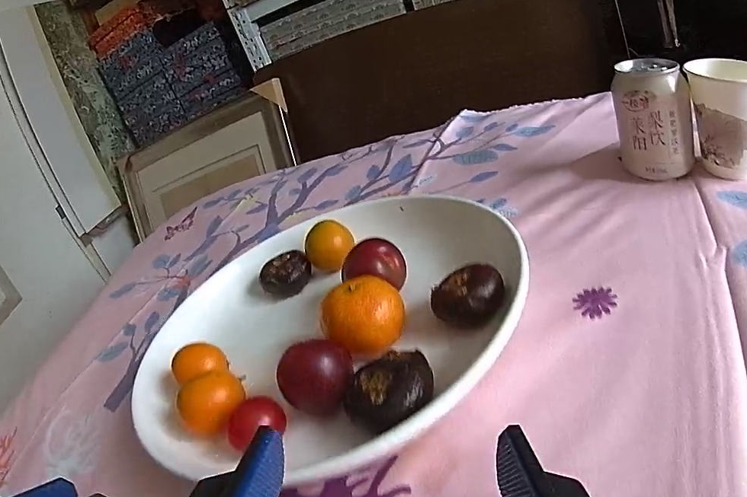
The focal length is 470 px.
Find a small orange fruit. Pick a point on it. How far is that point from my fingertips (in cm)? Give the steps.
Where the fingertips would meet: pixel (396, 447), depth ~ 12.9 cm
Small orange fruit: pixel (327, 243), depth ~ 33.8 cm
Ahead = object depth - fingertip depth = 33.8 - 12.9 = 20.9 cm
Right of the fingertips ~ -4.8 cm
Down from the fingertips ~ -9.1 cm
Distance = sqrt(ahead**2 + right**2 + down**2) = sqrt(20.9**2 + (-4.8)**2 + (-9.1)**2) = 23.3 cm
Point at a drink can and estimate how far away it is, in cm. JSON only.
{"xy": [649, 88], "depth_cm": 27.4}
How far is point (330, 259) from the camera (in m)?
0.340
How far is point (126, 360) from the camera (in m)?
0.374
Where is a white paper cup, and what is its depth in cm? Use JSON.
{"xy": [729, 91], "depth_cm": 23.6}
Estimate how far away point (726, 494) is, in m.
0.137
